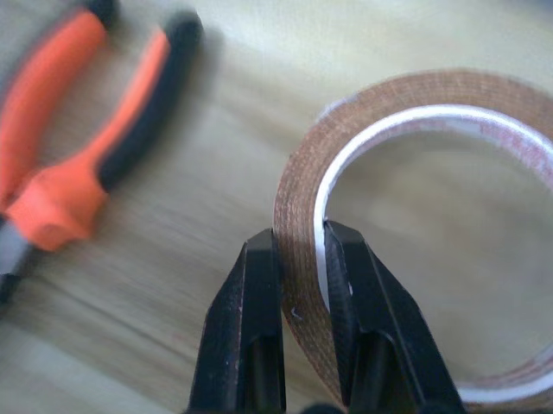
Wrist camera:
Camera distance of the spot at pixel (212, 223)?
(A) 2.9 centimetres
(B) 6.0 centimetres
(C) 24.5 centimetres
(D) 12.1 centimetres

(D) 12.1 centimetres

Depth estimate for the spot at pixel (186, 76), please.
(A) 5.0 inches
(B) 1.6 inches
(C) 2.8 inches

(A) 5.0 inches

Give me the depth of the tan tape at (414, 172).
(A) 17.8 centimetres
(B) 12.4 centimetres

(B) 12.4 centimetres

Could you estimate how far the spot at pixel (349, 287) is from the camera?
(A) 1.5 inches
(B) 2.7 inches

(B) 2.7 inches

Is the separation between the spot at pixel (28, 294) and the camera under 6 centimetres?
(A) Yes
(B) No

(B) No

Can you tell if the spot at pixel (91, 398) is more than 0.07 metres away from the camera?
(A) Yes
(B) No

(A) Yes

